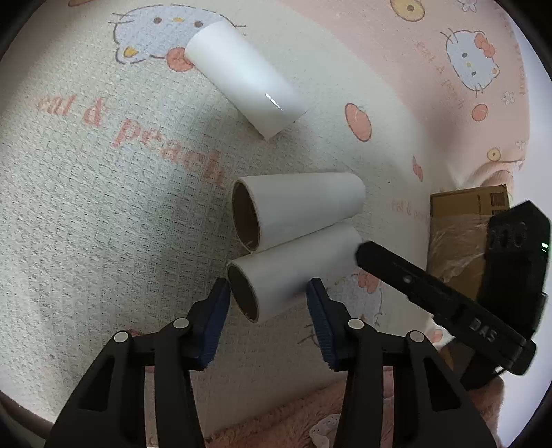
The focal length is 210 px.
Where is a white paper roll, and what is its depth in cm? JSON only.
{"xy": [276, 209], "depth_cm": 11.1}
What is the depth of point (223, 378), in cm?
13.8
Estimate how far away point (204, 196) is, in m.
0.137
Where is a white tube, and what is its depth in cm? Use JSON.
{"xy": [221, 53], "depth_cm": 10.9}
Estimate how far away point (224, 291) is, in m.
0.103
